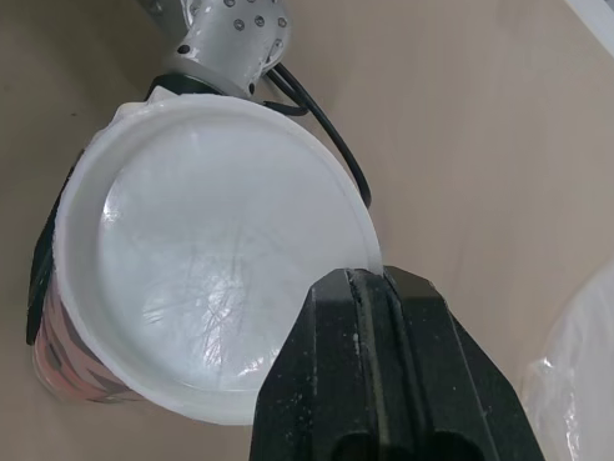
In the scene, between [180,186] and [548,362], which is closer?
[180,186]

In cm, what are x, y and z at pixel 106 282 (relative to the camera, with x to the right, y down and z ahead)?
(-4.3, 1.1, 10.5)

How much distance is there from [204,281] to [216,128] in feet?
0.110

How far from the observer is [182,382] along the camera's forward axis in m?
0.106

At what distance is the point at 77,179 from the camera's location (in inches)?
3.83

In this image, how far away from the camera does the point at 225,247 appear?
10.8 cm

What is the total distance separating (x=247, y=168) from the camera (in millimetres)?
106

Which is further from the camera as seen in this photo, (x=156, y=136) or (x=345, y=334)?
(x=156, y=136)

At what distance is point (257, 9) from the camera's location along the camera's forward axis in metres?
0.241

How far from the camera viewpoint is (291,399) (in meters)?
0.062

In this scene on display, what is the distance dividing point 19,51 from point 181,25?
8.2 cm

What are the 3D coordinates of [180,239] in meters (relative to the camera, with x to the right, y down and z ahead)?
(-0.028, 0.002, 0.108)

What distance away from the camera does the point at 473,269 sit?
1.297 ft

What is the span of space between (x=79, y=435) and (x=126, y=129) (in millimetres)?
182

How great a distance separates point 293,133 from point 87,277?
2.07 inches

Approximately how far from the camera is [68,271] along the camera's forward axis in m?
0.098

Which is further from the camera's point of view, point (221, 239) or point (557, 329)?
point (557, 329)
